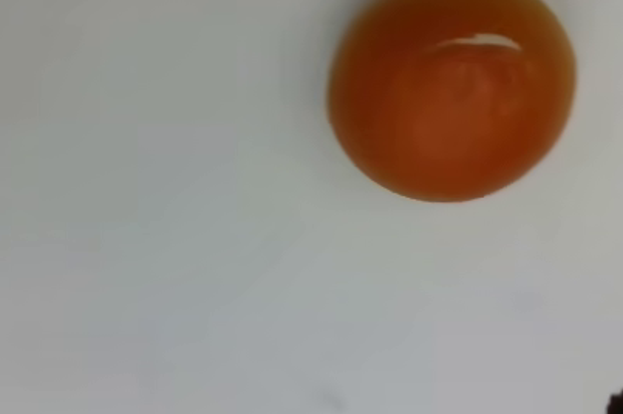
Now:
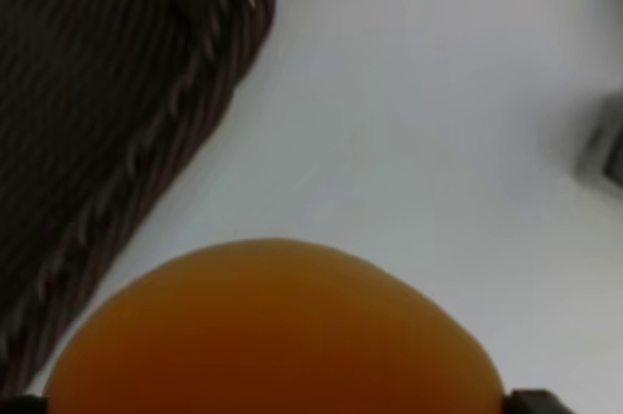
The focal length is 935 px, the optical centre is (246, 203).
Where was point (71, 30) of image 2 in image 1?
out of view
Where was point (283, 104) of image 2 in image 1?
out of view
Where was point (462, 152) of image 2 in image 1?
out of view
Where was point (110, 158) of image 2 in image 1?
out of view
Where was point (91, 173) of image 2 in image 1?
out of view
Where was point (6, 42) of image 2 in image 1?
out of view
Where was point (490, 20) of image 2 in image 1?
out of view
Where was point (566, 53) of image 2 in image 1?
out of view
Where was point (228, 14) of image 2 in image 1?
out of view
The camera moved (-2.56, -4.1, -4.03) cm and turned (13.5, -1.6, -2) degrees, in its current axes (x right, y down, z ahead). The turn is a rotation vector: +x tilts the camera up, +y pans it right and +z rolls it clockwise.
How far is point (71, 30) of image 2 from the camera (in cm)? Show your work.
In image 1: out of view, so can't triangulate
Depth ≈ 34.7 cm
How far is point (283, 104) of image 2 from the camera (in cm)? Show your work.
In image 1: out of view, so can't triangulate
Depth ≈ 33.7 cm
